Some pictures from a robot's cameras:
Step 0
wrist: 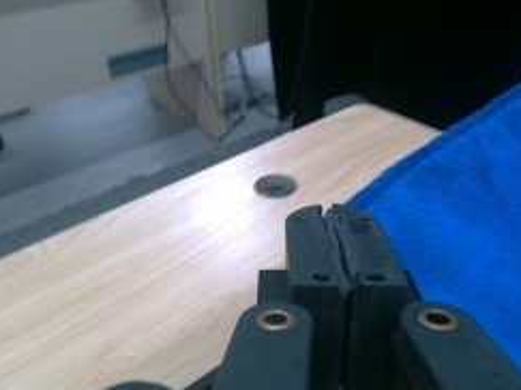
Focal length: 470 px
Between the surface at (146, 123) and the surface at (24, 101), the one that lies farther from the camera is the surface at (146, 123).
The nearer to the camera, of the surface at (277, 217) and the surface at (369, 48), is the surface at (277, 217).
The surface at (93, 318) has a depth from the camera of 0.4 m.
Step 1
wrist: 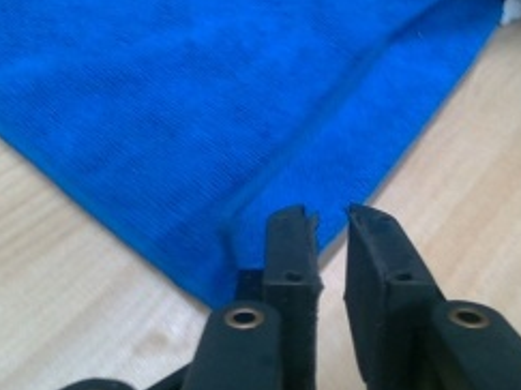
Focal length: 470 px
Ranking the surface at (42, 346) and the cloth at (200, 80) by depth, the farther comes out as the cloth at (200, 80).
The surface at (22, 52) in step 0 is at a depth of 1.3 m.
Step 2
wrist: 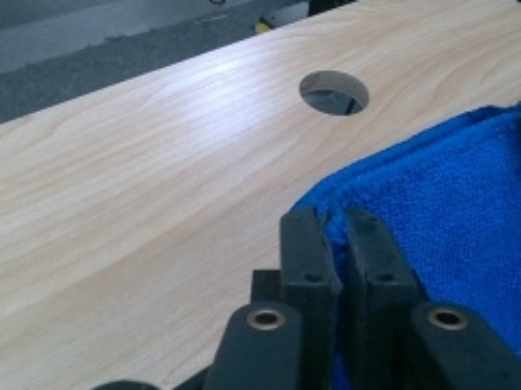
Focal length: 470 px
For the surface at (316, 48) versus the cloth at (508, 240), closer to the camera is the cloth at (508, 240).
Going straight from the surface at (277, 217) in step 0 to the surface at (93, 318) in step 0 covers 0.2 m.
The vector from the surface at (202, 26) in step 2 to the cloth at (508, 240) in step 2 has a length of 1.4 m.
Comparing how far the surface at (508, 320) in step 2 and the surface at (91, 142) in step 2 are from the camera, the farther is the surface at (91, 142) in step 2.
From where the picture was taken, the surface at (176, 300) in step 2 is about 0.2 m away.
